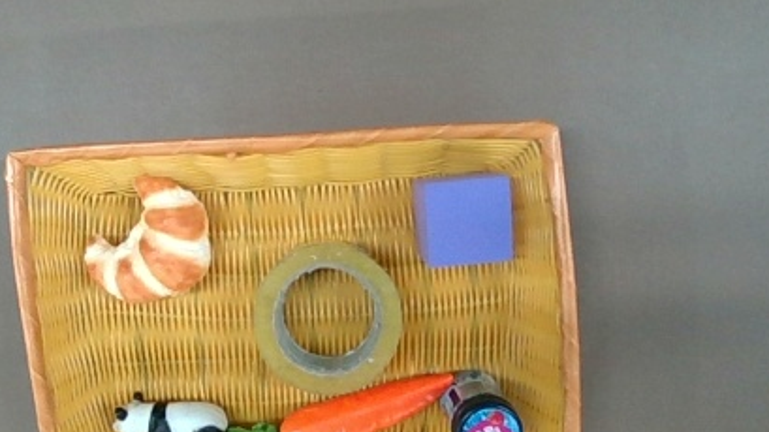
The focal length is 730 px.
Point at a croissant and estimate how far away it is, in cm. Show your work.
Location: (160, 258)
Endpoints: (119, 297), (193, 195)
Size in pixels = sqrt((193 - 119)**2 + (297 - 195)**2) = 126 px
Actual size ~ 9.5 cm
Distance = focal length * actual size / size in pixels = 730 * 9.5 / 126 = 55.0 cm
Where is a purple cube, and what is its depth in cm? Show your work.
Location: (461, 211)
Endpoints: (416, 223), (511, 216)
Size in pixels = sqrt((511 - 416)**2 + (223 - 216)**2) = 95 px
Actual size ~ 6.7 cm
Distance = focal length * actual size / size in pixels = 730 * 6.7 / 95 = 51.5 cm
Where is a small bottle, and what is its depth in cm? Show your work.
Location: (487, 427)
Endpoints: (453, 431), (509, 403)
Size in pixels = sqrt((509 - 453)**2 + (431 - 403)**2) = 63 px
Actual size ~ 4.3 cm
Distance = focal length * actual size / size in pixels = 730 * 4.3 / 63 = 49.8 cm
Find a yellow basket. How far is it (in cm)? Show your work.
Location: (279, 192)
Endpoints: (27, 342), (573, 311)
Size in pixels = sqrt((573 - 27)**2 + (342 - 311)**2) = 547 px
Actual size ~ 39.5 cm
Distance = focal length * actual size / size in pixels = 730 * 39.5 / 547 = 52.7 cm
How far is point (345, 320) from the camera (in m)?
0.59
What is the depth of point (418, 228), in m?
0.55
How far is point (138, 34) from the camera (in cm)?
56.7
